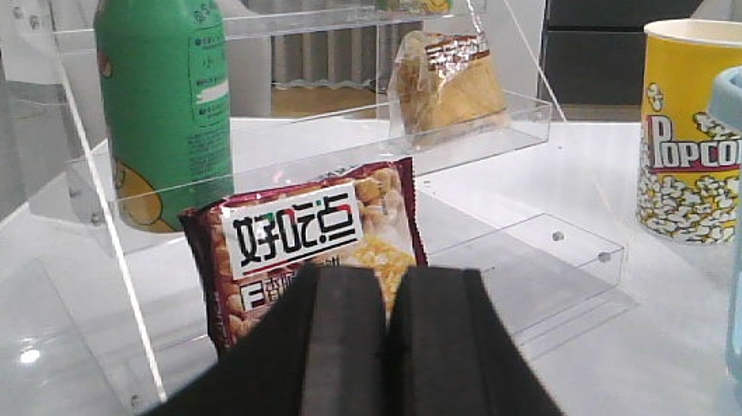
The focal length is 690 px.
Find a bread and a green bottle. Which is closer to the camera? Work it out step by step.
Bread: at (449, 86), depth ≈ 49.5 cm
Green bottle: at (159, 65), depth ≈ 34.9 cm
Depths: 34.9 < 49.5
Closer: green bottle
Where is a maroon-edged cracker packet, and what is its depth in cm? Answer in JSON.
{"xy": [313, 240], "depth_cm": 37.4}
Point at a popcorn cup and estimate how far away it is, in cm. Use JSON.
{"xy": [699, 128], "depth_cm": 55.7}
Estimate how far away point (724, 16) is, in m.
1.635
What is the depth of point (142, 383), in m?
0.416
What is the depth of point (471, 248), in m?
0.586
